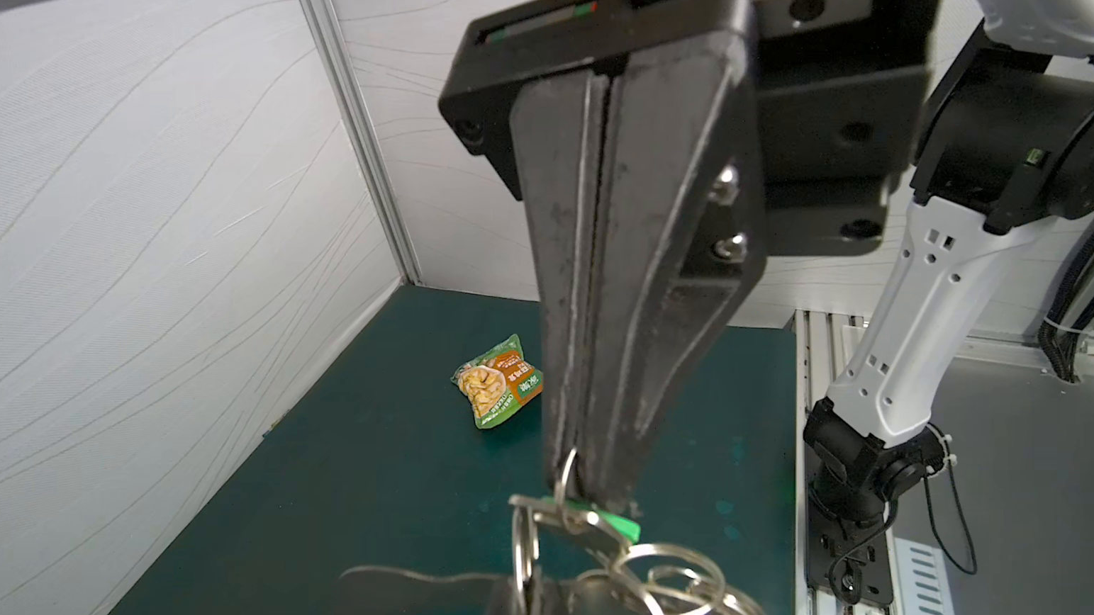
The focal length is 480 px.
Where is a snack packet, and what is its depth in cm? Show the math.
Pixel: (500, 381)
Endpoints: (470, 400), (530, 364)
Size in the image = √((530 - 470)² + (400 - 364)²) = 70 px
True size ≈ 10.0 cm
Depth = focal length · true size / size in the image = 480 · 10.0 / 70 = 68.6 cm
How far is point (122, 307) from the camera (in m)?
0.558
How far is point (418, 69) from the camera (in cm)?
74.9
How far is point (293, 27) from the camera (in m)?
0.720
